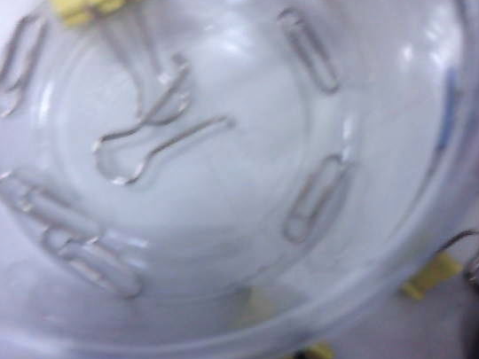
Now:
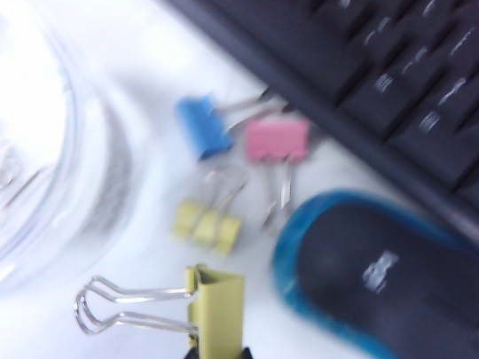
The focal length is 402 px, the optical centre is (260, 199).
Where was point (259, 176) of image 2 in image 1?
[478, 203]
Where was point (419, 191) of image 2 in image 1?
out of view
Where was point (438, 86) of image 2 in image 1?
out of view
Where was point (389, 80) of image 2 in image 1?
out of view
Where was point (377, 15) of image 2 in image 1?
out of view
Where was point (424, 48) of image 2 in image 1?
out of view
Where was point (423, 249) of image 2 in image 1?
out of view
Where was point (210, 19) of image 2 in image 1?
out of view
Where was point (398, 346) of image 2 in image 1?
out of view
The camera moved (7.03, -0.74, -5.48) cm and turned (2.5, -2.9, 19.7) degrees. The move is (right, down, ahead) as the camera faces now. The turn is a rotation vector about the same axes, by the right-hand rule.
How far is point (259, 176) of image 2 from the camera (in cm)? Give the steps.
Same point in image 1: (478, 203)
Lens distortion: small
Without the rotation = (478, 203) rotated by (-2.5, 2.9, -19.7) degrees = (495, 141)
Parallax in x = 495 - 259 = 236 px
Pixels from centre = 495 - 260 = 235 px
Depth = (focal length · move right - pixels from centre · move ahead) / parallax = (402 · 7.03 - 235 · (-5.48)) / 236 = (2826.06 - (-1287.8)) / 236 = 4113.86 / 236 = 17.4 cm
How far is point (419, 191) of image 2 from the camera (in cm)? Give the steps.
Same point in image 1: out of view, so can't triangulate
Depth ≈ 16.2 cm
